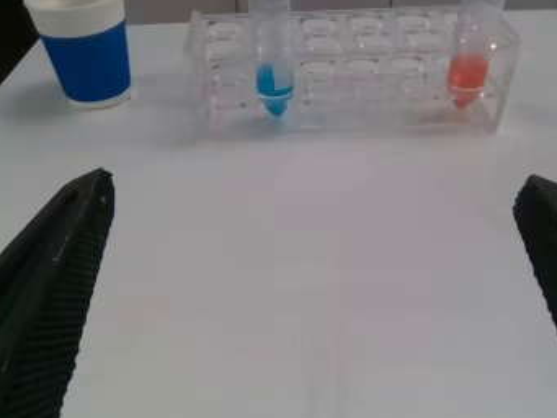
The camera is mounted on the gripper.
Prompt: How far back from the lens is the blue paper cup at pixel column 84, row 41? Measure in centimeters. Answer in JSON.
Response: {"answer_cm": 41.4}

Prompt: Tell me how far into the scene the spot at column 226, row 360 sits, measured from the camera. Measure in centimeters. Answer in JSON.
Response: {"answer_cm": 27.0}

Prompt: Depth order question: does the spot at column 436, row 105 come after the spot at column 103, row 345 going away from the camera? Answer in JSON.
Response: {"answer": true}

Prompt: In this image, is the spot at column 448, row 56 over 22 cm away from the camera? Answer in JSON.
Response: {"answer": true}

